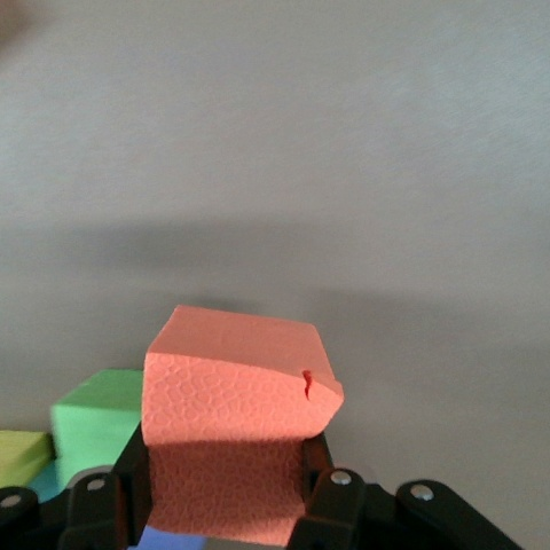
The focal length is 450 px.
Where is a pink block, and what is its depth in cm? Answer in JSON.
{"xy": [242, 386], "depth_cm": 12.8}
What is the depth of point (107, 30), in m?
0.259
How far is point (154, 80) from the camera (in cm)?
26.1
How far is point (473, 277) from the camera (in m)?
0.255
